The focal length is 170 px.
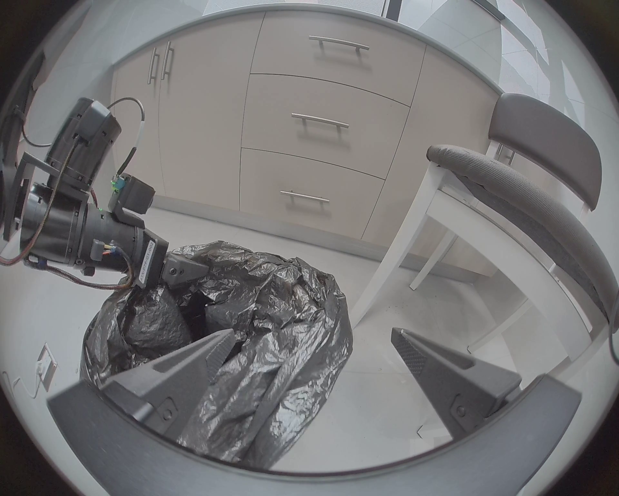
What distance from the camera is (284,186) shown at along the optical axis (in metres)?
0.506

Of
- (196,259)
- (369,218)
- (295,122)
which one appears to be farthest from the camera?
(369,218)

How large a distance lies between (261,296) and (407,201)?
518 mm

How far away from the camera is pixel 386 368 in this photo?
0.343 m

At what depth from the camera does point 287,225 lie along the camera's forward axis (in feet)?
2.137

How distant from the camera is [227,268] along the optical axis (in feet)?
0.623

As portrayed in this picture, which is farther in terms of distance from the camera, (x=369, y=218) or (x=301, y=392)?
(x=369, y=218)

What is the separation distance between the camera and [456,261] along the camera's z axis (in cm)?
57.6

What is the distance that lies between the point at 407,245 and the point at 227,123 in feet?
1.863

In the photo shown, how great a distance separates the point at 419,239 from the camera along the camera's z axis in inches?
21.91

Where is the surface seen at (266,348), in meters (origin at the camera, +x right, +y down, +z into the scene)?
(-0.033, 0.077, 0.115)

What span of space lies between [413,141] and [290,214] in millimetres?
444

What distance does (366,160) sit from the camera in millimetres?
430

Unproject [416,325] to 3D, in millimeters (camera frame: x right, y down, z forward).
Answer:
(350, 254, 463)

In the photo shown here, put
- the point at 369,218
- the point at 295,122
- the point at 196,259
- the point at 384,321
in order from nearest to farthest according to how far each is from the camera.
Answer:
the point at 196,259 → the point at 295,122 → the point at 384,321 → the point at 369,218

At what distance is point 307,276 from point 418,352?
0.137 meters

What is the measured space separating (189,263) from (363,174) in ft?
1.563

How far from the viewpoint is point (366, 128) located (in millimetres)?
378

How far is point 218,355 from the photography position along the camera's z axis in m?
0.069

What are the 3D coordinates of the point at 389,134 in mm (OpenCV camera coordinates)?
(218, -310, 378)

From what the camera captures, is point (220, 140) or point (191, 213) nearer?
point (220, 140)

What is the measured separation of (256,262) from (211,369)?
0.144 m

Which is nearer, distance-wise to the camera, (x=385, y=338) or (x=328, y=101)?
(x=328, y=101)
